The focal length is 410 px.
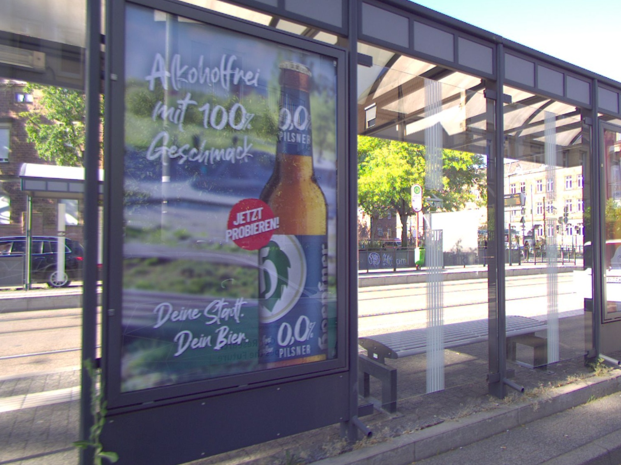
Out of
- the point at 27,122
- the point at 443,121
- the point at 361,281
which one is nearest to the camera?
the point at 443,121

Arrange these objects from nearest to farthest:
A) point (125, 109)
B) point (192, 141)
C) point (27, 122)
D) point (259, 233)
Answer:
point (125, 109) → point (192, 141) → point (259, 233) → point (27, 122)

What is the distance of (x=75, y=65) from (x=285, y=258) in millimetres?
1264

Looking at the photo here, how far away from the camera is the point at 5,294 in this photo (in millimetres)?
9072

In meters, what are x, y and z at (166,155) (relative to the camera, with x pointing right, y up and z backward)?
(-0.69, 0.36, -1.99)

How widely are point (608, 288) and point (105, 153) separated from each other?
4.40 m

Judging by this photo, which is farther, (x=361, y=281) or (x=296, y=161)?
(x=361, y=281)

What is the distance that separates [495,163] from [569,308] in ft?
15.6

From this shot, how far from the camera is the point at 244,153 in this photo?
2.18 m

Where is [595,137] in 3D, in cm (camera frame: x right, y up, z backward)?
(272, 87, -377)

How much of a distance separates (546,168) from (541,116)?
0.44 meters

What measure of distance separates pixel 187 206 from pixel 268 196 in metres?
0.43

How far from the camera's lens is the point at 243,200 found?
7.24 feet

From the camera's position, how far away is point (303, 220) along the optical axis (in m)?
2.35

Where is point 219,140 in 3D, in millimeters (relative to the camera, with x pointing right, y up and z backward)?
(-471, 461, -2123)

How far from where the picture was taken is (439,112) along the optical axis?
2.77 m

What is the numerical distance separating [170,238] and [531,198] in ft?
263

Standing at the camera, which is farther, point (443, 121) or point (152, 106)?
point (443, 121)

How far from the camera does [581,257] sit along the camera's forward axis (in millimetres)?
3756

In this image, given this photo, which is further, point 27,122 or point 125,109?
point 27,122

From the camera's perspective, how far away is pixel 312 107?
2.34 metres

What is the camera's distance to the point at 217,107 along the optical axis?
6.90ft

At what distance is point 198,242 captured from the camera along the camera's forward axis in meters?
2.06
